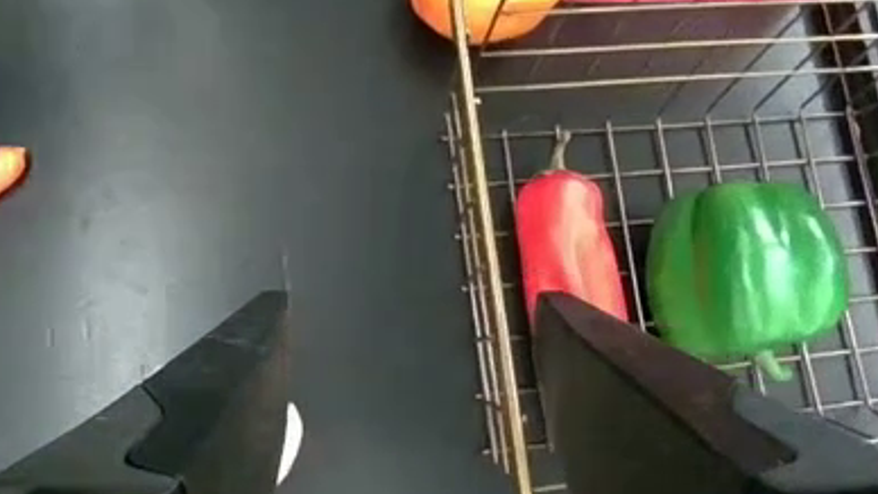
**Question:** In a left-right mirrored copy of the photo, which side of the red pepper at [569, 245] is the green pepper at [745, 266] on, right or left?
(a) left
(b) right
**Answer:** (a) left

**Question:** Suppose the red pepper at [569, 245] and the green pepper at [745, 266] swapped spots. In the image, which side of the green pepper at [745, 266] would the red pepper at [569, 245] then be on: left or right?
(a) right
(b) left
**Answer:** (a) right

